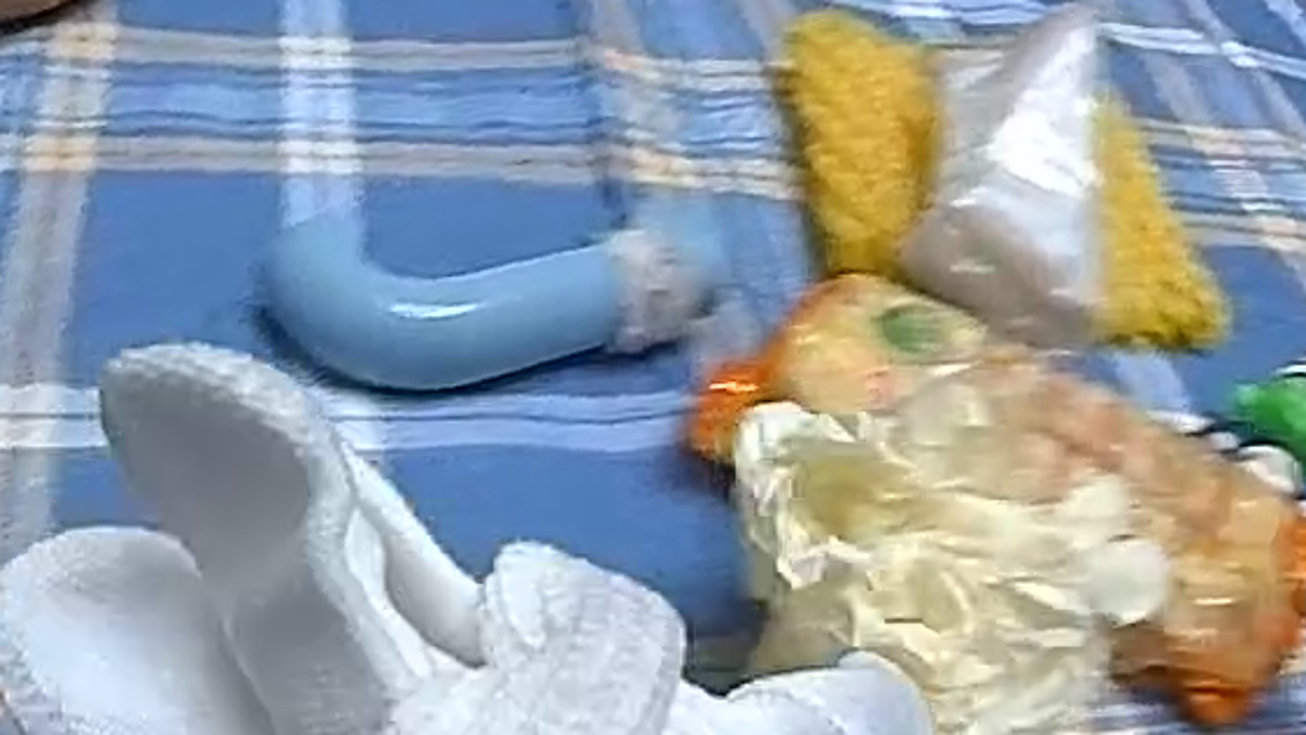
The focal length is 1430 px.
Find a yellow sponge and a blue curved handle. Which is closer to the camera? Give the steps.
Yellow sponge: at (862, 136), depth: about 26.2 cm
Blue curved handle: at (478, 310), depth: about 21.2 cm
Comparison: 21.2 < 26.2
Closer: blue curved handle
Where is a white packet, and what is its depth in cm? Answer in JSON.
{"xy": [1025, 182], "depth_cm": 22.7}
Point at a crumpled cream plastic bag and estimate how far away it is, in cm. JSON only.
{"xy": [978, 577], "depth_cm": 16.6}
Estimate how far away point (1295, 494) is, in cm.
22.5
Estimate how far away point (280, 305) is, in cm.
21.4
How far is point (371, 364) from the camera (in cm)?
21.2
